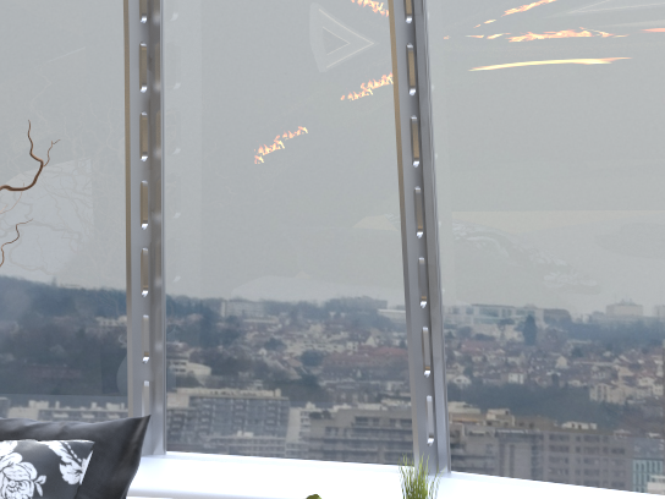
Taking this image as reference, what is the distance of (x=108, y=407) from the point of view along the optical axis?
199 inches

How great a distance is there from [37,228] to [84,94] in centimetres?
65

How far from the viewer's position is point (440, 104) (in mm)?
4492

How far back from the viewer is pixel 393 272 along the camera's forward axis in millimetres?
4711

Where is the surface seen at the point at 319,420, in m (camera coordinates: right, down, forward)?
(-0.05, 0.75, 4.88)

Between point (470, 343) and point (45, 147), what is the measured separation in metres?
2.07

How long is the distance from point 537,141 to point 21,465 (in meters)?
2.24

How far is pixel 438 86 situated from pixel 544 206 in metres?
0.69

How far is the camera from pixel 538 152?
4.22 meters

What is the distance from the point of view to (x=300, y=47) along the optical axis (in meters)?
4.61

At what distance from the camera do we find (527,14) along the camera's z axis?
4.15 m

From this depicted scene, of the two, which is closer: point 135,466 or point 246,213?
point 135,466

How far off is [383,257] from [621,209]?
3.64 feet

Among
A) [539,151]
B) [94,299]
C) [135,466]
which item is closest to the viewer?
[135,466]

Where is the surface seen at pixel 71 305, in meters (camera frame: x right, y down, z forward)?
(-1.18, 0.25, 5.00)

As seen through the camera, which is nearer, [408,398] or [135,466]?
[135,466]

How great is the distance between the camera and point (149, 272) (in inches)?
191

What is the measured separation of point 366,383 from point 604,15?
190 cm

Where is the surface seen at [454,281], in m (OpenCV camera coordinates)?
(0.52, 0.14, 4.60)

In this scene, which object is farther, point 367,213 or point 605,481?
point 367,213

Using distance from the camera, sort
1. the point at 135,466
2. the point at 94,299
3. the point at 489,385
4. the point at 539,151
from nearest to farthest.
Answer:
the point at 135,466 < the point at 539,151 < the point at 489,385 < the point at 94,299

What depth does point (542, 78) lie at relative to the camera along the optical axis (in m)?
4.15

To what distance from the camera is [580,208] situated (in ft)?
13.6
